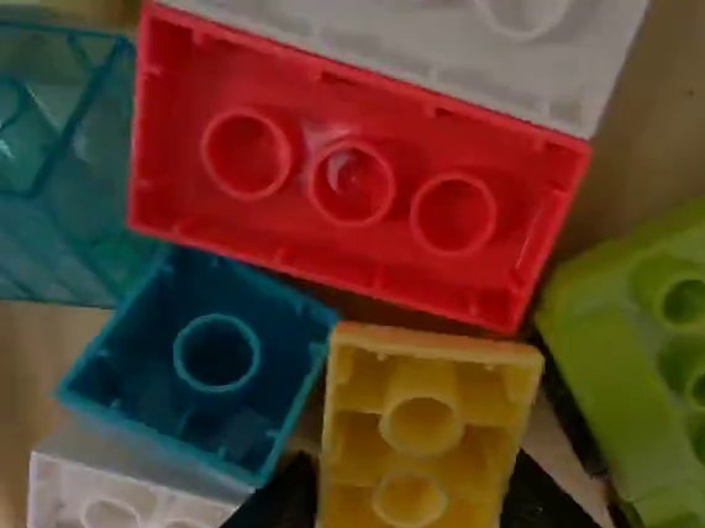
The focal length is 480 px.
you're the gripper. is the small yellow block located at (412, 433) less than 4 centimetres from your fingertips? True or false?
true
